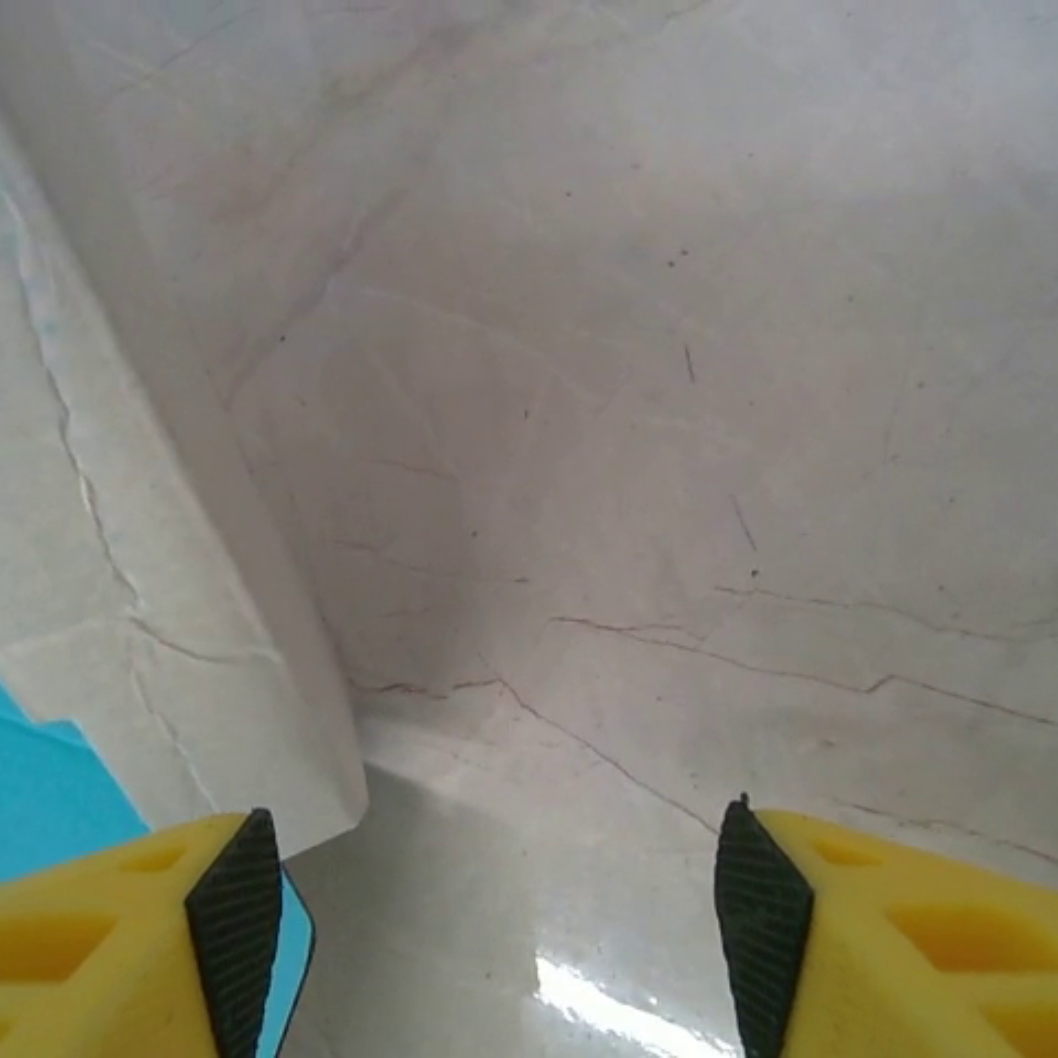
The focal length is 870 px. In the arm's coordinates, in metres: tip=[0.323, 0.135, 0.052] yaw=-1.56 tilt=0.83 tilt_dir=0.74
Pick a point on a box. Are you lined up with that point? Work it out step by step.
Box: pixel (120, 530)
Going straight down, the gripper lands at: (668, 797)
Gap right in the picture ~ -0.038 m
Gap up in the picture ~ 0.037 m
Picture right, in the arm's axes = (cos(yaw), sin(yaw)) = (cos(-1.56), sin(-1.56)) = (0.011, -1.000)
Picture up, in the arm's axes = (-sin(yaw), cos(yaw)) = (1.000, 0.011)
Move = gap right * picture right + gap up * picture up = -0.038 * (0.011, -1.000) + 0.037 * (1.000, 0.011) = (0.037, 0.038) m
Goal = tip + move = (0.323, 0.135) + (0.037, 0.038) = (0.360, 0.173) m
Distance to move = sqrt(0.037**2 + 0.038**2) = 0.053 m
Lined up (within 0.02 m)? 0.053 >= 0.02, so no
